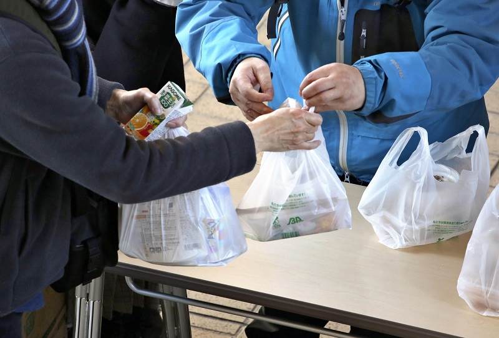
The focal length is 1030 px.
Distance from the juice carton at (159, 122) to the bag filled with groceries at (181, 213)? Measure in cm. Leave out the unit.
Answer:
15.8
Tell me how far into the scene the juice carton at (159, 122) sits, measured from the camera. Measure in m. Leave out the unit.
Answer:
1.699
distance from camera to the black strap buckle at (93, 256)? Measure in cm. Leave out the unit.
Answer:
164.4
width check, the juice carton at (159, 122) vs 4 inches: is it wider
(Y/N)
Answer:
N
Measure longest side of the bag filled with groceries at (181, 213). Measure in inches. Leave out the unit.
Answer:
11.6
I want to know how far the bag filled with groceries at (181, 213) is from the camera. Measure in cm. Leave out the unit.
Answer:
172.3
